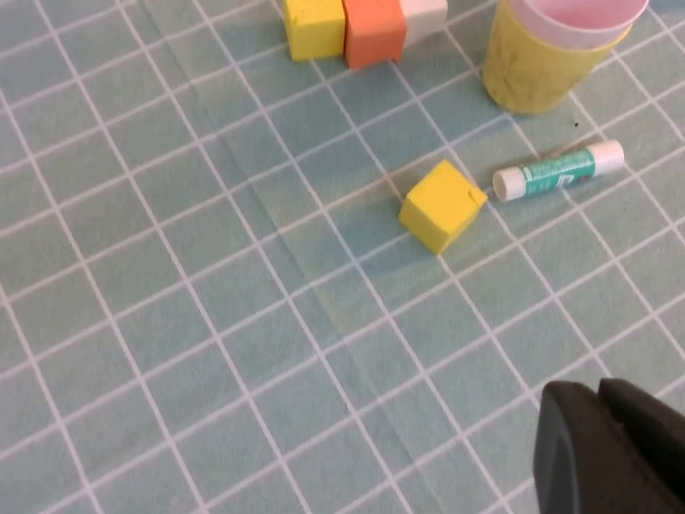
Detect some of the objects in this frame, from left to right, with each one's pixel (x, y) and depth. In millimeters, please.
1. yellow cube: [314, 28], 416 mm
2. orange block: [376, 30], 413 mm
3. yellow cube: [437, 210], 377 mm
4. yellow cup: [524, 74], 393 mm
5. white and green tube: [533, 179], 408 mm
6. pink cup: [572, 25], 422 mm

